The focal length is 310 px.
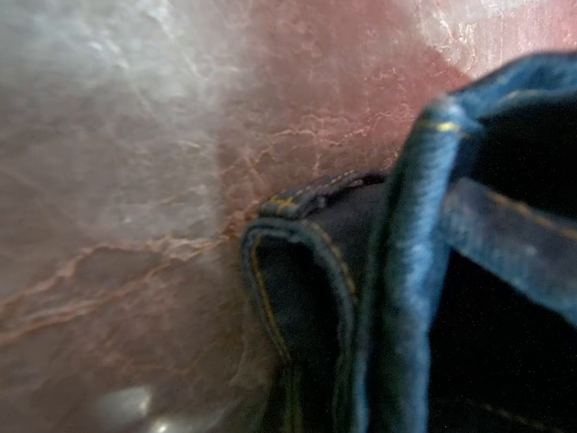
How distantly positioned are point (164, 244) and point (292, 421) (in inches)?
1.90

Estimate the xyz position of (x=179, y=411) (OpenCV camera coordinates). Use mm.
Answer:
(-27, 45, 78)

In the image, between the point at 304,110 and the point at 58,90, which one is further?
the point at 304,110

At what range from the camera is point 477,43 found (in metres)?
0.194

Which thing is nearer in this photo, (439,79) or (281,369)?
(281,369)

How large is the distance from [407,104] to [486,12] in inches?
5.12

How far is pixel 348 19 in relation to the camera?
10.9 centimetres

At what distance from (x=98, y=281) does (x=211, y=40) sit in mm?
58

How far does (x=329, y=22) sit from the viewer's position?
10.3 centimetres

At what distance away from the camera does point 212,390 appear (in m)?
0.083

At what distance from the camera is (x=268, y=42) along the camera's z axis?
0.087 meters

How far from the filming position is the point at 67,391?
0.203 feet

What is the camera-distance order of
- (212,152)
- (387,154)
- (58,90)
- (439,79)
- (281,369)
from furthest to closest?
(439,79)
(387,154)
(281,369)
(212,152)
(58,90)

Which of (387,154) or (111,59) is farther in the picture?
(387,154)

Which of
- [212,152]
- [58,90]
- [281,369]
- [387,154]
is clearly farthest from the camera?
[387,154]

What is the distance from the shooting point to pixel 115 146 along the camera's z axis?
0.210 ft

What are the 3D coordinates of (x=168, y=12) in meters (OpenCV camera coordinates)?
(-0.027, -0.043, 0.069)

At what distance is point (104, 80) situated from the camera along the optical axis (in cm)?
6.2

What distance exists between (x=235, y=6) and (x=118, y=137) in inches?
1.77

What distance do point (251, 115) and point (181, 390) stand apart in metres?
0.069

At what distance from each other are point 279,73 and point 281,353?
0.079 metres

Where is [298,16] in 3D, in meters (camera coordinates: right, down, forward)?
(0.003, -0.058, 0.094)

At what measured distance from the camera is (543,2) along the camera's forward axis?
312 mm
